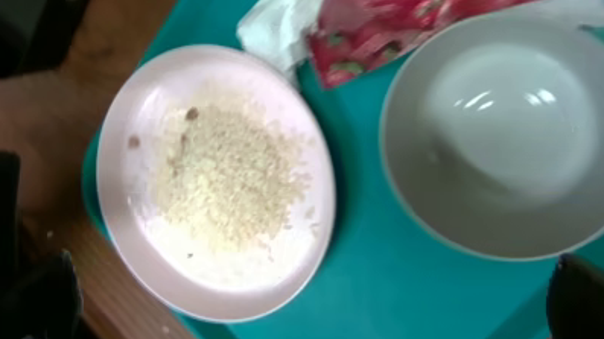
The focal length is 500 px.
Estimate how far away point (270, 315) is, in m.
0.340
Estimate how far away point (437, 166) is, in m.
0.285
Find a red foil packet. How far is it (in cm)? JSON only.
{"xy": [378, 23], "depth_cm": 25.8}
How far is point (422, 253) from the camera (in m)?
0.298
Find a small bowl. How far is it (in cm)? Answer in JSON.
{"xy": [516, 133], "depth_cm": 27.3}
